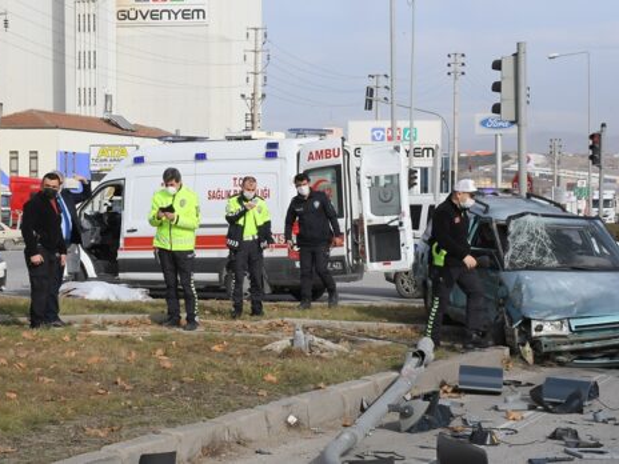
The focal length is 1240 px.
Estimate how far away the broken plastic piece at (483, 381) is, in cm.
1091.4
